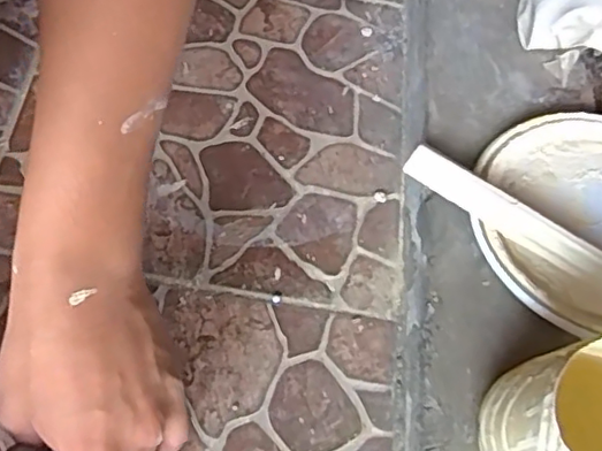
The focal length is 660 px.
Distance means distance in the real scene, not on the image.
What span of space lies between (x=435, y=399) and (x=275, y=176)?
0.623ft

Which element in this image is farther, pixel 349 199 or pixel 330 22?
pixel 330 22

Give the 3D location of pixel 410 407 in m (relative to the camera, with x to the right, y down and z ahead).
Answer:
(0.065, 0.111, 0.421)

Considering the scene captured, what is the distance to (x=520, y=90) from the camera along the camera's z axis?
529 mm

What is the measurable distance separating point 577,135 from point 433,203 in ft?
0.404

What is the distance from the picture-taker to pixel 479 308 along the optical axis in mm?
431

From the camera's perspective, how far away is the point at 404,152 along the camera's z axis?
0.522 metres

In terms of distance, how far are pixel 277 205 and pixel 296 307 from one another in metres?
0.077

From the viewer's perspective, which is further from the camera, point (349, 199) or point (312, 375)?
point (349, 199)

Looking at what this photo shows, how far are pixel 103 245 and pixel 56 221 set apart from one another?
0.074 ft

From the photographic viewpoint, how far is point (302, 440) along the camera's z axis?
40.7cm

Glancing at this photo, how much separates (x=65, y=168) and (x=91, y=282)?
1.99 inches

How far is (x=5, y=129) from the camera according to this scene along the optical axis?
46.3cm

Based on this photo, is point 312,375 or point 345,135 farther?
point 345,135

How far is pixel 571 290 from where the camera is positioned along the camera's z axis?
0.431m

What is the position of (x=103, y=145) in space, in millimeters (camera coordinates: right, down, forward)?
(-85, -34, 273)

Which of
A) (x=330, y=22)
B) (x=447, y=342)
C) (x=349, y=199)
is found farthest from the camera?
(x=330, y=22)

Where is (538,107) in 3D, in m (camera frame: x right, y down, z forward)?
(0.180, -0.092, 0.520)

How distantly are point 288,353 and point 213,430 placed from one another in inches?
2.64

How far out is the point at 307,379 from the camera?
16.69 inches

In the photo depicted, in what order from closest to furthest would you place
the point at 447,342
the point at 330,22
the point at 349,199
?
1. the point at 447,342
2. the point at 349,199
3. the point at 330,22

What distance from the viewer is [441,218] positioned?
0.459 meters

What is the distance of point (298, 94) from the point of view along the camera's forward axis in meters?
0.527
